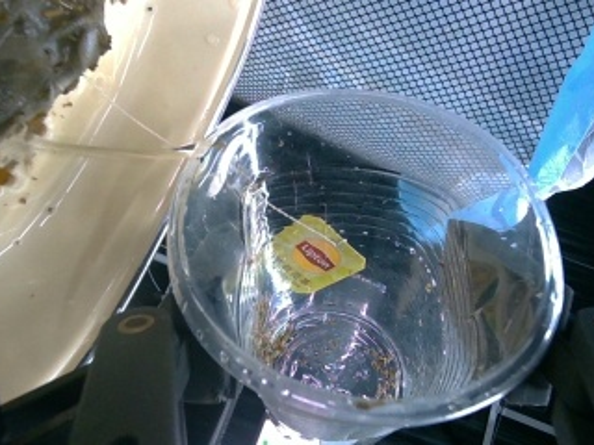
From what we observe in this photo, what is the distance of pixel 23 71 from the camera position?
6.7cm

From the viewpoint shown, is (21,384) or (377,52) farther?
(377,52)

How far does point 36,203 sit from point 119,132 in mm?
25

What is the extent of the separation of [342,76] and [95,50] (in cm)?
16.5

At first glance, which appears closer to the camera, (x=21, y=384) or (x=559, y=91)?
(x=21, y=384)

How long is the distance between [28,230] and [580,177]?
202mm

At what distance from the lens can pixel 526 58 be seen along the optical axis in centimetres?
17.0

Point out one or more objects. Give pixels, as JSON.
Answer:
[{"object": "yellow tag", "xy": [320, 256]}, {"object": "clear plastic cup", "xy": [366, 260]}]

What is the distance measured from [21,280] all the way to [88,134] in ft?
0.119

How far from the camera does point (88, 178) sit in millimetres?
99

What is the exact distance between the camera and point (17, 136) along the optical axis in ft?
0.272

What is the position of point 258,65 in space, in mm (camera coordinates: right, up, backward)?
(-22, 92, -237)

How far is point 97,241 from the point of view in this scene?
97 millimetres

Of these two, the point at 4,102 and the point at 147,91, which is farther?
the point at 147,91

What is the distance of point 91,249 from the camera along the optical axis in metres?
0.096

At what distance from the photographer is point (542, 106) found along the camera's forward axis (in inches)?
7.01

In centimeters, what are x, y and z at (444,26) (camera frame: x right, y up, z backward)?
(6.7, 8.8, -17.8)

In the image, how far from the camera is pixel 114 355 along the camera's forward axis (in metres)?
0.062
